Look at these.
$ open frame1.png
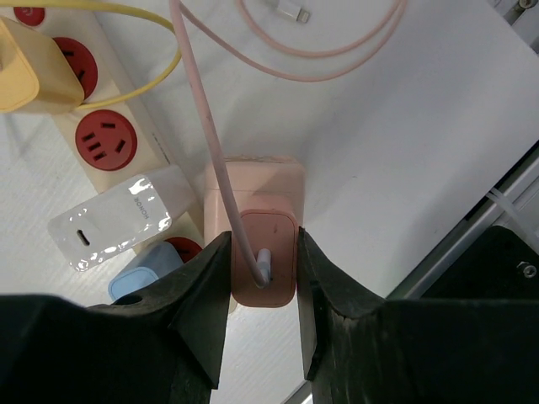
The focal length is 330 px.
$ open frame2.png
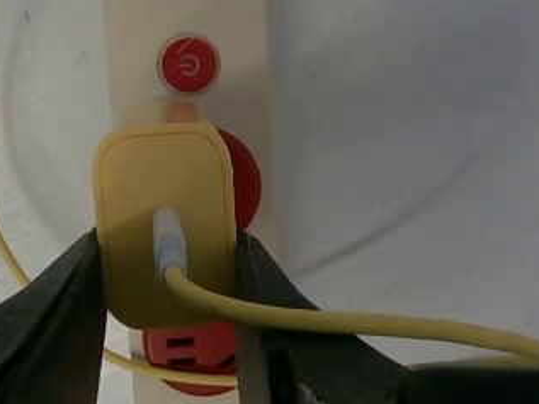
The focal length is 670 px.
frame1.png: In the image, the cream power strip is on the left.
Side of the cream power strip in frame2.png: left.
